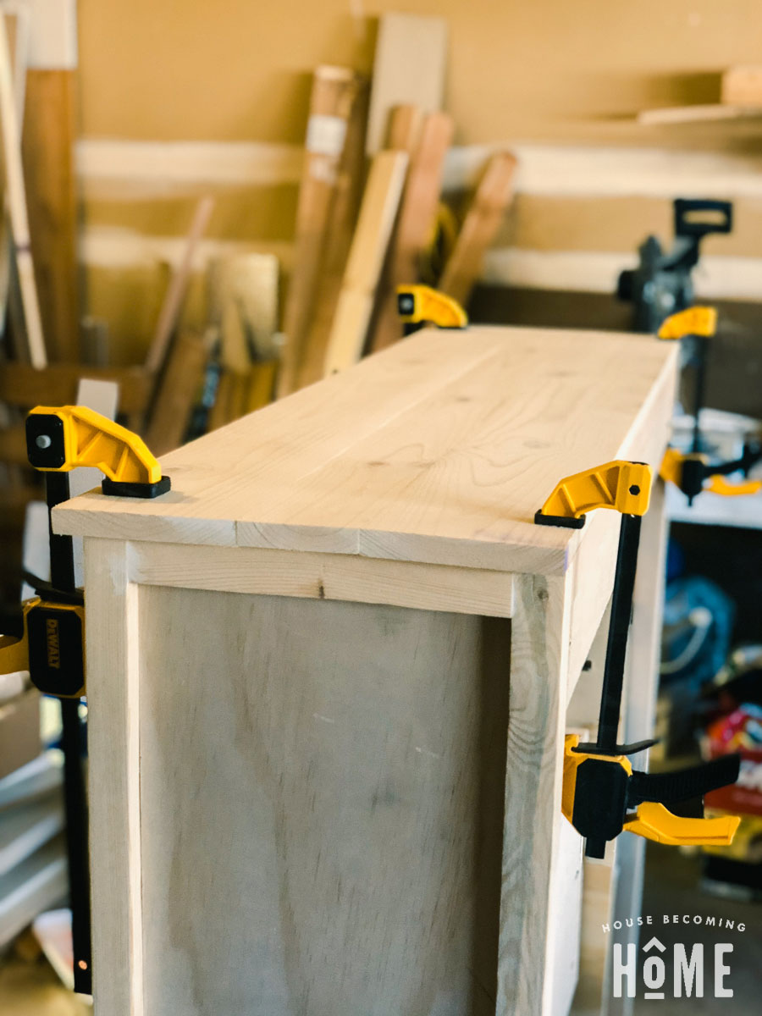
dist the surface at (525, 870) to the yellow bar clamp at (644, 811): 12.6 centimeters
the surface at (453, 821) range from camera: 114.4 centimeters
the yellow bar clamp at (644, 811) observed depth: 119.5 centimeters
depth reading for the surface at (419, 725): 113.2 centimeters
